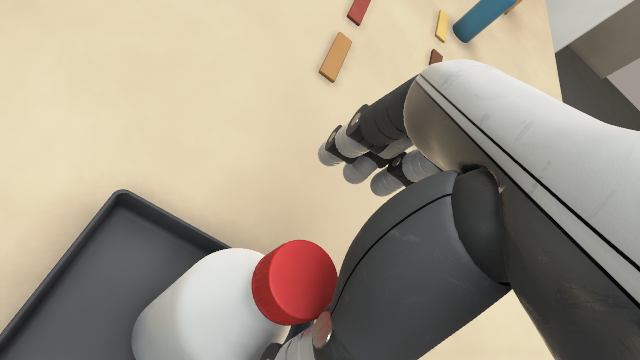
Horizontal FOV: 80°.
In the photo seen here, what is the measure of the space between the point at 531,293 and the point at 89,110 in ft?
1.363

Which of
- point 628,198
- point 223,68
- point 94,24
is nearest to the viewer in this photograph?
point 628,198

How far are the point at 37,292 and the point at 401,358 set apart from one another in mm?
275

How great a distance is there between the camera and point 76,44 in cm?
40.1

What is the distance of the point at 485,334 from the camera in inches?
21.65

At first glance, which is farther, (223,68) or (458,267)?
(223,68)

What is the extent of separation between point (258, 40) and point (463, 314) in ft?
1.715

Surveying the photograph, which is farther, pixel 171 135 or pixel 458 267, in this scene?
pixel 171 135

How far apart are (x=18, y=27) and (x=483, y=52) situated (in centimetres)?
95.5

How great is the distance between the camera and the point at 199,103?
0.452m

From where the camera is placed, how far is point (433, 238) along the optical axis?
99 millimetres

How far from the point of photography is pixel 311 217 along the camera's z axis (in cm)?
47.1

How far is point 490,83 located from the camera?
0.400 ft

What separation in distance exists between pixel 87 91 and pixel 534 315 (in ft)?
1.413

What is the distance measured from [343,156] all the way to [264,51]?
34.9cm

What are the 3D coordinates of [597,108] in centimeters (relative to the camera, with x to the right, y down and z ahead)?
(312.5, -80.5, 429.0)

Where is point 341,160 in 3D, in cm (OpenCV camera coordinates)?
(1.5, -1.4, 26.8)

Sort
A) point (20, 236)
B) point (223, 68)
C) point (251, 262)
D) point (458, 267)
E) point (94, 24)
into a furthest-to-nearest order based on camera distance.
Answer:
point (223, 68) → point (94, 24) → point (20, 236) → point (251, 262) → point (458, 267)

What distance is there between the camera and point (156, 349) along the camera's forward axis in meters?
0.237

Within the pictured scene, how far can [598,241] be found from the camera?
71mm

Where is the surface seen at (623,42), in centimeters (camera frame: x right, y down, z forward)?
(361.8, -163.9, 454.0)

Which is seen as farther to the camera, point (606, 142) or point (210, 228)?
point (210, 228)

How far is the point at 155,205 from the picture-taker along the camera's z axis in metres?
0.341
